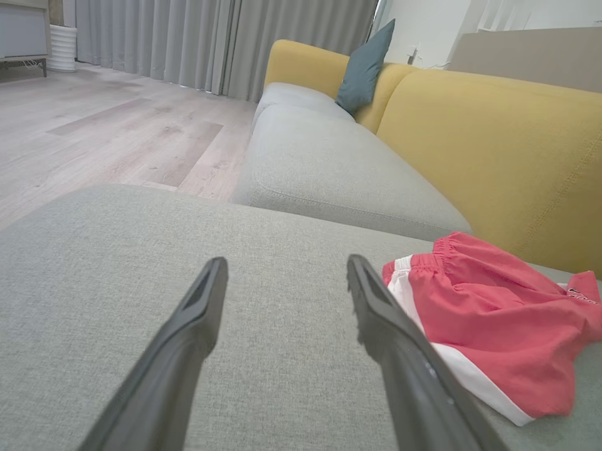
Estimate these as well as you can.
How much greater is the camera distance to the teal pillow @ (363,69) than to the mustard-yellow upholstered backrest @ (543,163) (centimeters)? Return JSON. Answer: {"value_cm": 112.9}
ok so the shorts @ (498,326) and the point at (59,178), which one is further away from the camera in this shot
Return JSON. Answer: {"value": "point at (59,178)"}
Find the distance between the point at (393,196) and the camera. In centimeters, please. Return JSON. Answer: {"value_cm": 71.1}
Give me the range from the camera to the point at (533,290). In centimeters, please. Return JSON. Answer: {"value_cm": 34.8}
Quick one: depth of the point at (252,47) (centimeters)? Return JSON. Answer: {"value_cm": 331.8}
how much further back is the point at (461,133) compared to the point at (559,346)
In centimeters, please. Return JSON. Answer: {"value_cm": 68.1}
